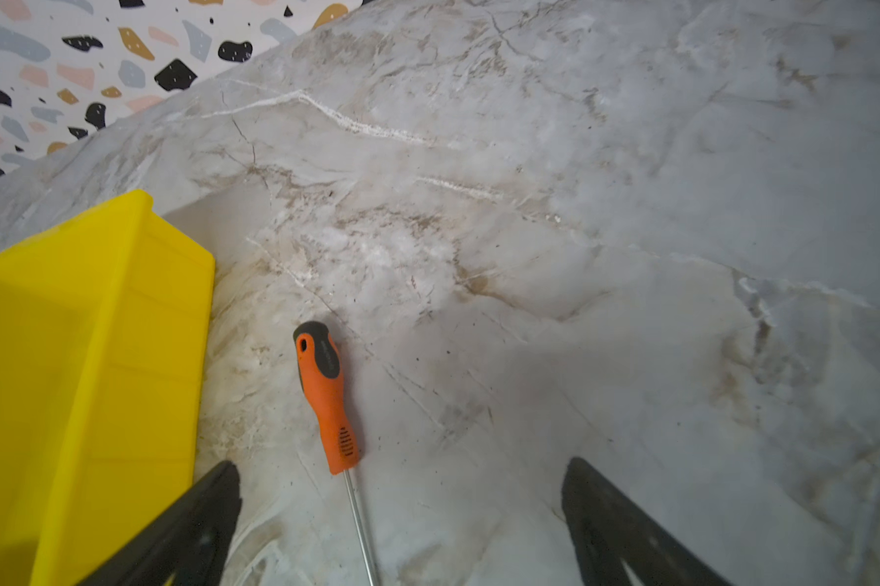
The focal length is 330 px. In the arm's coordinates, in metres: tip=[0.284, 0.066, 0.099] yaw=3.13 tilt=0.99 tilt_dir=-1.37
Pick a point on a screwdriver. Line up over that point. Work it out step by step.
Screwdriver: at (328, 398)
Spot straight below the gripper: (458, 478)
Gap right in the picture: about -0.067 m
Gap up in the picture: about 0.036 m
Picture right, in the arm's axes = (cos(yaw), sin(yaw)) = (cos(3.13), sin(3.13)) = (-1.000, 0.012)
Picture up, in the arm's axes = (-sin(yaw), cos(yaw)) = (-0.012, -1.000)
Move = gap right * picture right + gap up * picture up = -0.067 * (-1.000, 0.012) + 0.036 * (-0.012, -1.000) = (0.067, -0.037) m
Goal = tip + move = (0.284, 0.066) + (0.067, -0.037) = (0.351, 0.029) m
Length of the move = sqrt(0.067^2 + (-0.037)^2) = 0.077 m
Lined up before moving (within 0.02 m)? 0.077 >= 0.02, so no
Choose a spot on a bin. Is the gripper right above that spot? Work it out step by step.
Bin: at (63, 353)
Spot straight below the gripper: (458, 478)
Gap right in the picture: about -0.343 m
Gap up in the picture: about 0.089 m
Picture right, in the arm's axes = (cos(yaw), sin(yaw)) = (cos(3.13), sin(3.13)) = (-1.000, 0.012)
Picture up, in the arm's axes = (-sin(yaw), cos(yaw)) = (-0.012, -1.000)
Move = gap right * picture right + gap up * picture up = -0.343 * (-1.000, 0.012) + 0.089 * (-0.012, -1.000) = (0.342, -0.093) m
Goal = tip + move = (0.284, 0.066) + (0.342, -0.093) = (0.626, -0.027) m
Length of the move = sqrt(0.342^2 + (-0.093)^2) = 0.354 m
Lined up (within 0.02 m)? 0.354 >= 0.02, so no
